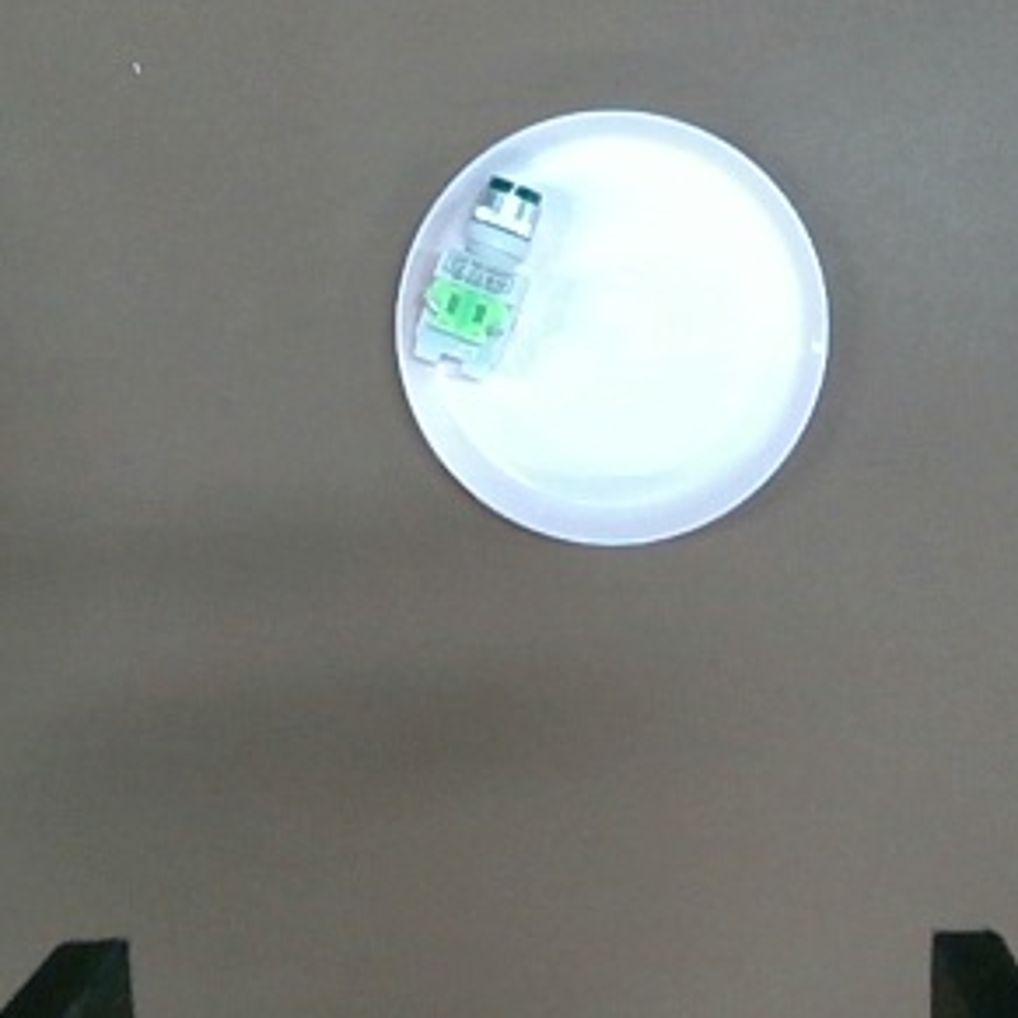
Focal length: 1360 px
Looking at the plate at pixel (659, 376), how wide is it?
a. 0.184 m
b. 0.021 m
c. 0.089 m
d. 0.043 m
a. 0.184 m
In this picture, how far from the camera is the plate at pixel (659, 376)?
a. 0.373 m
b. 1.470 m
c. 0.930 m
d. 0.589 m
d. 0.589 m
